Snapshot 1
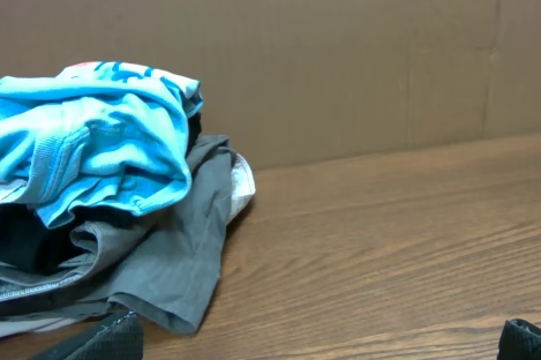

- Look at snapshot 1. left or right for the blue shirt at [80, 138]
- Should be left.
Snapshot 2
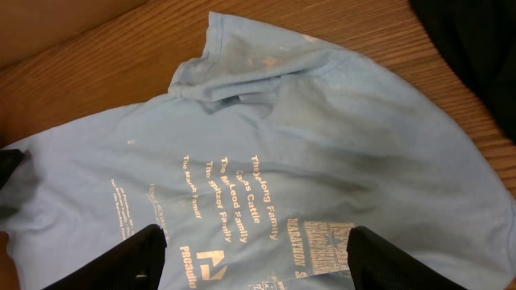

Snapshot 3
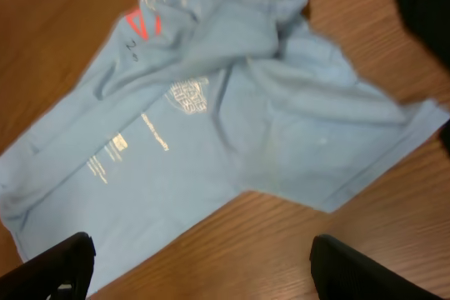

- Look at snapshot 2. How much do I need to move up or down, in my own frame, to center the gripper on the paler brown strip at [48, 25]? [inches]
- Move 2.8 inches up.
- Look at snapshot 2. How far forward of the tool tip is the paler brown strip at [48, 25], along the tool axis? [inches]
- The paler brown strip at [48, 25] is 12.7 inches ahead.
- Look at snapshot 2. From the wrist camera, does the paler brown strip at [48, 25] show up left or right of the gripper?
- Looks like left.
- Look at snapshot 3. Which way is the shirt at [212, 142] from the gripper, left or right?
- It's right for the shirt at [212, 142].
